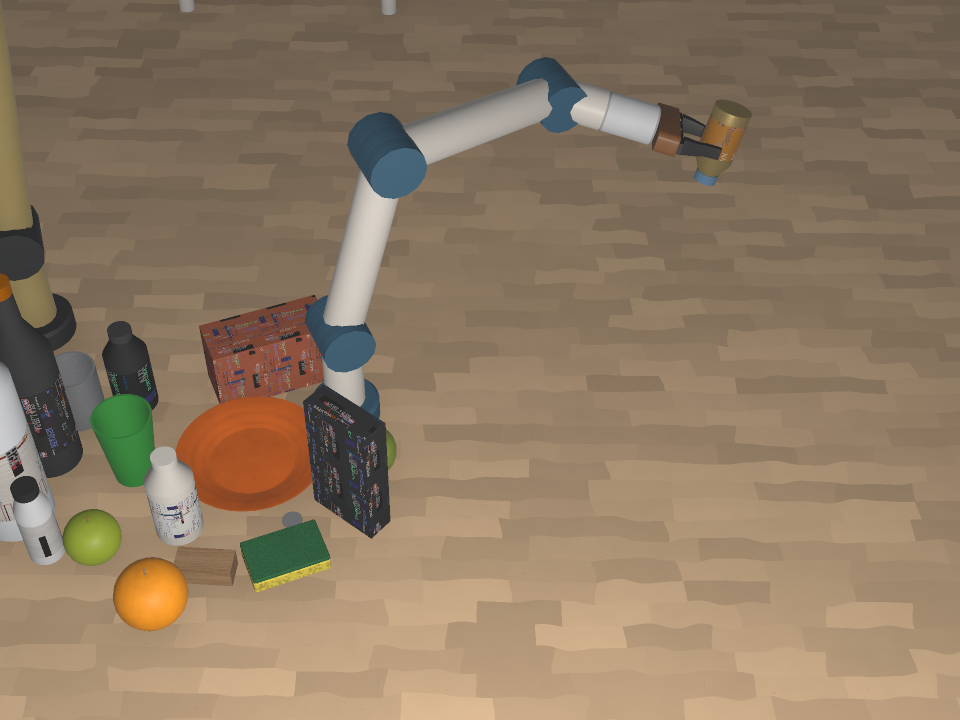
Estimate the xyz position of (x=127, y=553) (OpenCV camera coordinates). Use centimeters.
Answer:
(-42.7, 23.4, 157.1)

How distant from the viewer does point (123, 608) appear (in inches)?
57.14

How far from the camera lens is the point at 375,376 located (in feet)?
5.86

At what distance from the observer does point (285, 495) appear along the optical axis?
161.6 cm

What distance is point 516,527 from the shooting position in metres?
1.61

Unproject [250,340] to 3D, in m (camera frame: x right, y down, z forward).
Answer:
(-0.300, -0.025, 1.694)

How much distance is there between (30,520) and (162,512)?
0.15 meters

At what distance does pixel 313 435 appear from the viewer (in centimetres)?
153.4

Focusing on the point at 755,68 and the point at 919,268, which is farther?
the point at 755,68

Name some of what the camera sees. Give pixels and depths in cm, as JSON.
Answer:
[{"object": "sponge", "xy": [285, 555], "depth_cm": 154.3}, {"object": "cup", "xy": [129, 448], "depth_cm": 157.9}]

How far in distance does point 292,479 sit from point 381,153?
18.03 inches

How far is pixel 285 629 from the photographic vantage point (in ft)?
4.92

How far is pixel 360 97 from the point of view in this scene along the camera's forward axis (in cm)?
225.4

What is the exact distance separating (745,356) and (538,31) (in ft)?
2.90

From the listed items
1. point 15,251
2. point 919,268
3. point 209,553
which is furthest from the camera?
point 919,268

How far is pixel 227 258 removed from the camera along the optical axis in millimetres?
1952

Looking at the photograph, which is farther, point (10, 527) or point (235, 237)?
point (235, 237)

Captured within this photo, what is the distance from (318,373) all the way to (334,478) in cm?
23.9
